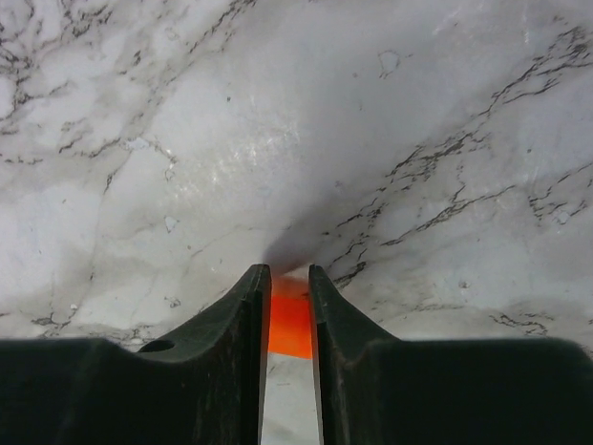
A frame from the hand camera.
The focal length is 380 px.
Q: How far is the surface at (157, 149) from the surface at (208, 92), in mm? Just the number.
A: 31
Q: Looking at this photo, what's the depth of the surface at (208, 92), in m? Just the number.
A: 0.130
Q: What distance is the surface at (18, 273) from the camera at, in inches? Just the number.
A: 7.3
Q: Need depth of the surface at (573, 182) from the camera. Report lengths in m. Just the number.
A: 0.118
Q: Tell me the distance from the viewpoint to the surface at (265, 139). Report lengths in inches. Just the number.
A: 5.2
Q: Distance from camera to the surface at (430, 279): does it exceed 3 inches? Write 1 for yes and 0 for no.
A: 1
